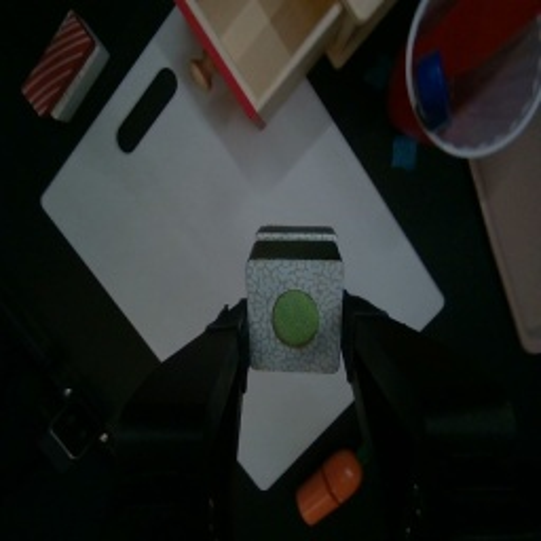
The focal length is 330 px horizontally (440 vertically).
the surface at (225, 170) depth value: 13.8 inches
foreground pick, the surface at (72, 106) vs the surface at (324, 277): the surface at (324, 277)
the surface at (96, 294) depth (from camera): 14.7 inches
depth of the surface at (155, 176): 13.8 inches
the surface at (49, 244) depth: 14.3 inches
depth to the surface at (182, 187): 13.9 inches
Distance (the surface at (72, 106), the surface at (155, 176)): 3.7 inches
